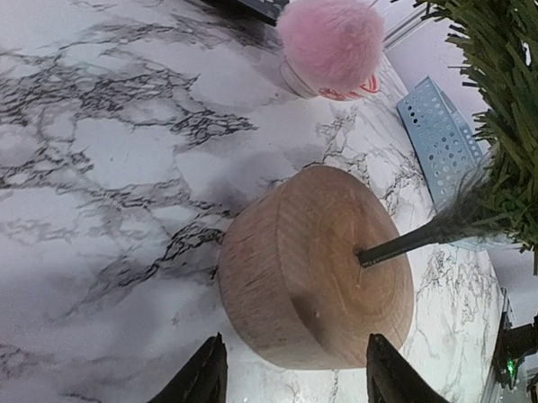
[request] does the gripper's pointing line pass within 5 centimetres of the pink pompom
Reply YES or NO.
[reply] NO.
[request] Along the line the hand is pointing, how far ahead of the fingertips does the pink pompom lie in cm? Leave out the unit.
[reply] 17.6
